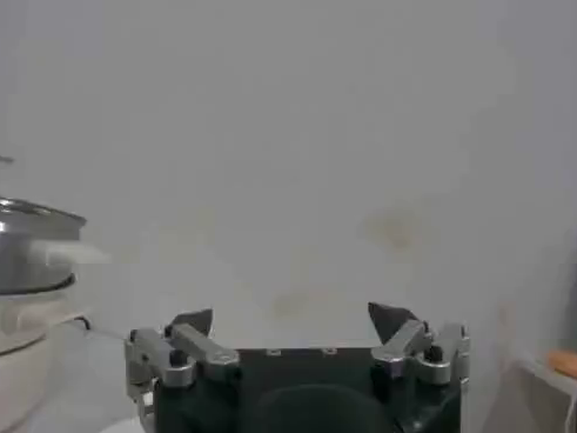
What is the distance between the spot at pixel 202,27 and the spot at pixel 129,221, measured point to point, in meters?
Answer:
About 0.407 m.
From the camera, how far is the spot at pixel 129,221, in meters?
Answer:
Approximately 0.734 m.
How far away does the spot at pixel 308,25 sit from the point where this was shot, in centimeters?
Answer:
Roughly 73.3 cm.
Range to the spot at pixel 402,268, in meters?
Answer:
Looks like 0.690 m.
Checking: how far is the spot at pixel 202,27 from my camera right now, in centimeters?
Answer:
Its depth is about 75.1 cm.
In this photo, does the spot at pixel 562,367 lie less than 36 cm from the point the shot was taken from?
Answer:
No
